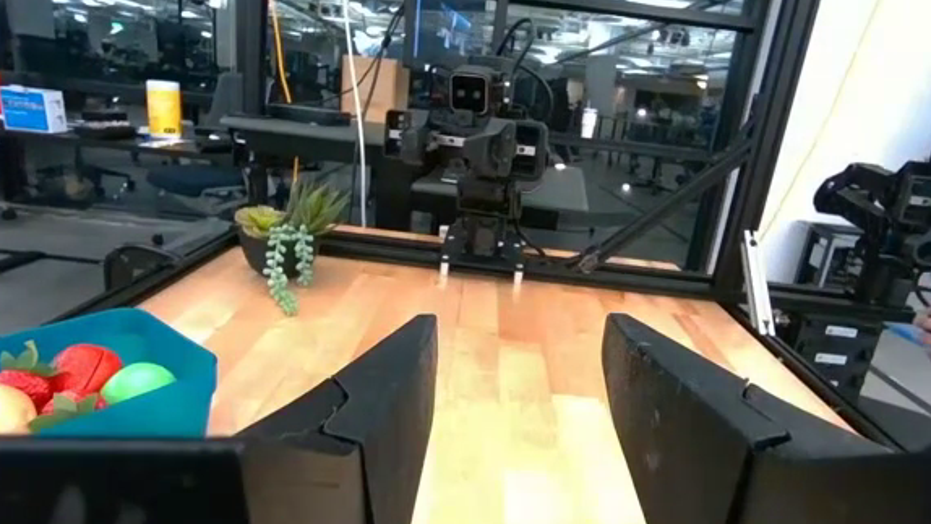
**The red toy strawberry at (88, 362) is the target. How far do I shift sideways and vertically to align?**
Shift it 0.268 m left and 0.136 m down.

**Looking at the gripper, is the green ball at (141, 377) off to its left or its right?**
I'd say left.

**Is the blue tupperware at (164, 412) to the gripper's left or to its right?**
left

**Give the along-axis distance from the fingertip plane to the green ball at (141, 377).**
0.196 m in the pointing direction.

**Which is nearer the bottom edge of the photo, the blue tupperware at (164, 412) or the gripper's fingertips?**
The blue tupperware at (164, 412) is closer to the bottom edge than the gripper's fingertips.

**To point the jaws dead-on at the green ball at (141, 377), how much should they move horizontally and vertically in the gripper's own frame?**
Shift 0.230 m left and 0.143 m down.

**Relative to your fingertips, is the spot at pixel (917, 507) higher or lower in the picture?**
In the picture, the spot at pixel (917, 507) appears lower than the fingertips.

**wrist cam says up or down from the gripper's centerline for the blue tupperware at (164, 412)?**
Go down.

